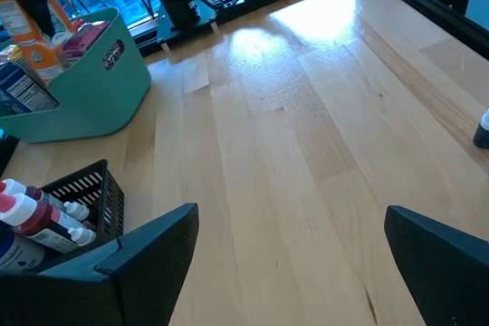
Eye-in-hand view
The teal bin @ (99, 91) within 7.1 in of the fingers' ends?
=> No
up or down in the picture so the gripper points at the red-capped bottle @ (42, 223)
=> Down
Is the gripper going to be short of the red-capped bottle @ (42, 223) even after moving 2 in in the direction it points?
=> Yes
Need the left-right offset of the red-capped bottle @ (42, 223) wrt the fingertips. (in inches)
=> Left: 8.7 in
